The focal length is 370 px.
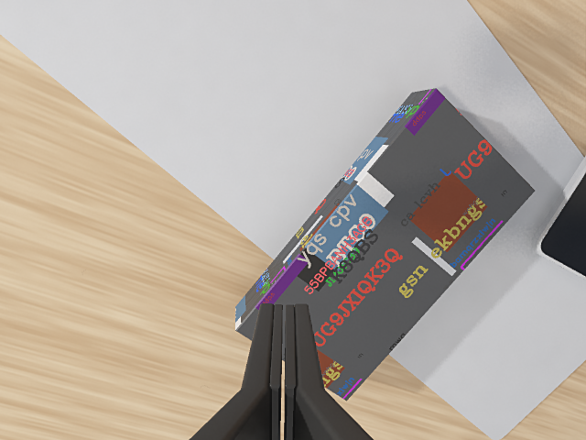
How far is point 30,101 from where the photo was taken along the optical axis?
8.46 inches

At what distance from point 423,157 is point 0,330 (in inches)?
11.47

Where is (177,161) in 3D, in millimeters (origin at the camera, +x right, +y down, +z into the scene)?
(-72, -36, 233)

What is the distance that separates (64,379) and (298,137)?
232 mm

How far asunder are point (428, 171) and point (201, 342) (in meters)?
0.192

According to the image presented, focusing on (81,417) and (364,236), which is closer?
(364,236)

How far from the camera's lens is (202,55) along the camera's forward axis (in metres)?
0.220

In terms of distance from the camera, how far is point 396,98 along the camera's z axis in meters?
0.243

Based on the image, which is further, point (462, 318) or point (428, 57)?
point (462, 318)

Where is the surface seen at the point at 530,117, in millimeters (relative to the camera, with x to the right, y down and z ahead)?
(165, -71, 259)

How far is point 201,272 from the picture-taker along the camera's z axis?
25.5cm

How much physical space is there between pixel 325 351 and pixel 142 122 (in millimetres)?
184

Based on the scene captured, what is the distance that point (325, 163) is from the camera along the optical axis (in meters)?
0.246

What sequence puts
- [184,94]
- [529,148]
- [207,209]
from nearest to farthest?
1. [184,94]
2. [207,209]
3. [529,148]

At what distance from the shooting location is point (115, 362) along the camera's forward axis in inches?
10.33

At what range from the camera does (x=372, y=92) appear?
239 mm

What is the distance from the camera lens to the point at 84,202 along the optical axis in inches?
9.17
